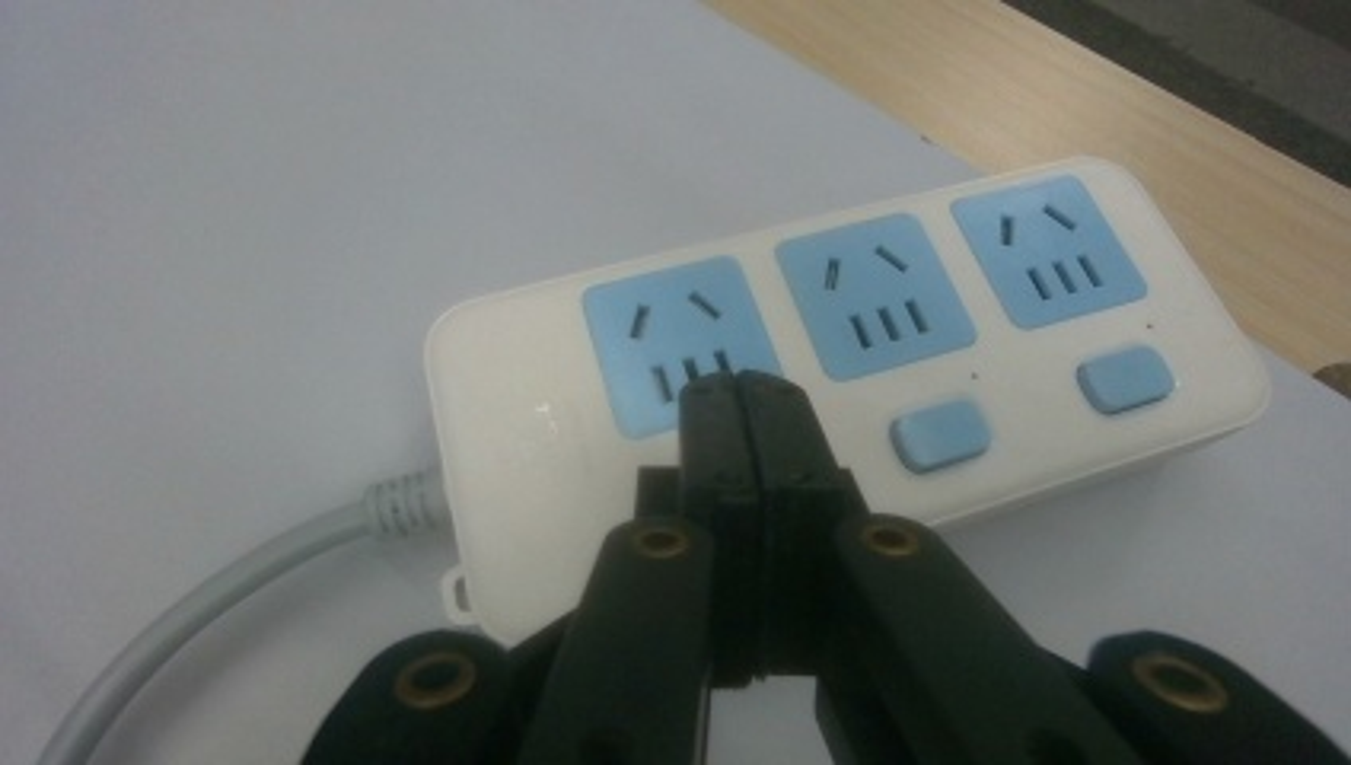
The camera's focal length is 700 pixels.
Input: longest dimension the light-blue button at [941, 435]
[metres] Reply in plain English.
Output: About 0.019 m, I think.
